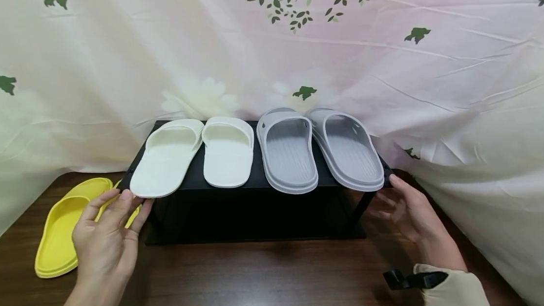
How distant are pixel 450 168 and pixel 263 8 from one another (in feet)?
1.669

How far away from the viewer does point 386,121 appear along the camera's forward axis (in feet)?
1.715

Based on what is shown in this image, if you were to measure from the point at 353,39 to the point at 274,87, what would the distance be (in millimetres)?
176

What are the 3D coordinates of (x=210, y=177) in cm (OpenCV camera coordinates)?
(-9.8, 4.3, 35.5)

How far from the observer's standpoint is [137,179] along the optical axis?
0.338 m

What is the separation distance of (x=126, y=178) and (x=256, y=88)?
313 mm

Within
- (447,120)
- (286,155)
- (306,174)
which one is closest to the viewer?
(306,174)

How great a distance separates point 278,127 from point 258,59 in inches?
6.34

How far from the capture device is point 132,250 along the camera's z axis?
0.298 m

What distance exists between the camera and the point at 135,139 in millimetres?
492

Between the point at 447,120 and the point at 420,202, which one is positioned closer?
the point at 420,202

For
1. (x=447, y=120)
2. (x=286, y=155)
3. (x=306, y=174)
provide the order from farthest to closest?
(x=447, y=120) → (x=286, y=155) → (x=306, y=174)

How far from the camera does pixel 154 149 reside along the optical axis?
0.403 metres

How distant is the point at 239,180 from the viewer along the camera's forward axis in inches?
14.29

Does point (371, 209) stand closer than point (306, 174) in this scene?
No

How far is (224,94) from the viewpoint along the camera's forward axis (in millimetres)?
488

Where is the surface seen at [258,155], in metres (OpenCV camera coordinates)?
(-0.026, 0.004, 0.424)

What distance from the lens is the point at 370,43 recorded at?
0.437 metres

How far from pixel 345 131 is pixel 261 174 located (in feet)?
0.755

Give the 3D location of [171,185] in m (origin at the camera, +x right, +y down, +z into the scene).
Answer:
(-0.153, 0.055, 0.336)

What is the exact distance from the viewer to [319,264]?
17.92 inches

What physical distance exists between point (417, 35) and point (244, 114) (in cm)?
37.8

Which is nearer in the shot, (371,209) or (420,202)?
(420,202)
